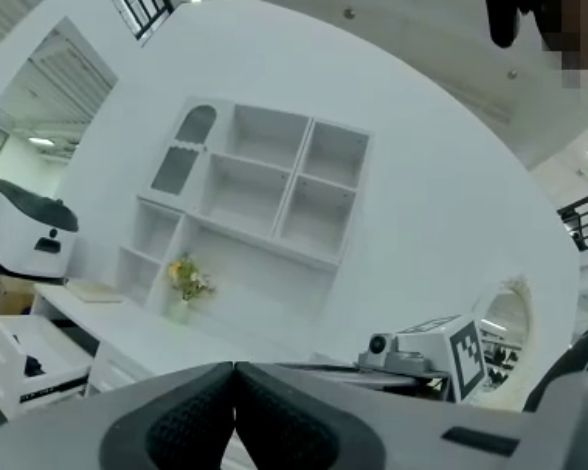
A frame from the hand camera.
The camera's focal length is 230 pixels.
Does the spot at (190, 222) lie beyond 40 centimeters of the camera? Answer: yep
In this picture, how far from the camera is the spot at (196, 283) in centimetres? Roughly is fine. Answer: 104 centimeters or so.
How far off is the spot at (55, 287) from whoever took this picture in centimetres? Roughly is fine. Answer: Looks like 62 centimeters.
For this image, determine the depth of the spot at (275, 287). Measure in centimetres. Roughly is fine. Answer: Looks like 121 centimeters.
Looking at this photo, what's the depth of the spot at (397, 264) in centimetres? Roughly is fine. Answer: I'd say 128 centimeters.
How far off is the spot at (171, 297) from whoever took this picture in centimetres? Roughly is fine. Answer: Close to 105 centimeters.
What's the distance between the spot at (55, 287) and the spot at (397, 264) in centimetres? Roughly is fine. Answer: 165 centimeters or so.
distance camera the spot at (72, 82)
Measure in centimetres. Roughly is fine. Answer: 194 centimeters.
